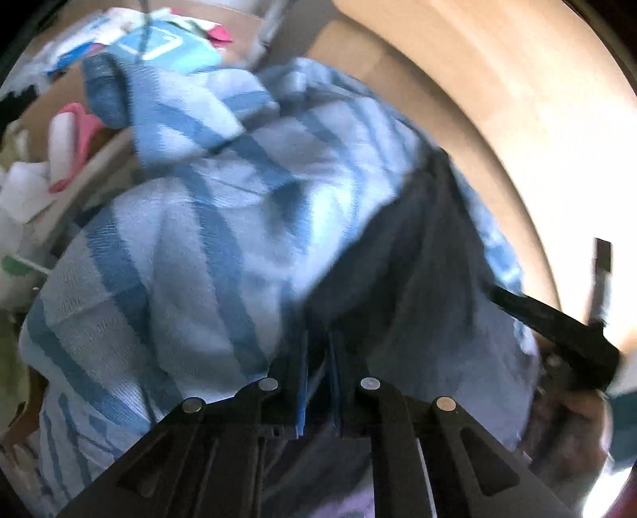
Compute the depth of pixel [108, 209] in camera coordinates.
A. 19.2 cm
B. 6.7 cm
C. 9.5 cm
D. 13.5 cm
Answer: B
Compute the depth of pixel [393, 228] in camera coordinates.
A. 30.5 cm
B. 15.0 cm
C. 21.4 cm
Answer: B
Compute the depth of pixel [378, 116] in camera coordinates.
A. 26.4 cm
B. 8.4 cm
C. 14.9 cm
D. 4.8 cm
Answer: C
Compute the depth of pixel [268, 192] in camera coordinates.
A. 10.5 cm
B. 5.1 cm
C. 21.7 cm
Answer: A
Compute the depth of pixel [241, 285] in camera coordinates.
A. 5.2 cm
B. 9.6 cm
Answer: B
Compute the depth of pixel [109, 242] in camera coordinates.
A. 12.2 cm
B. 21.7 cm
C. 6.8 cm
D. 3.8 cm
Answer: C
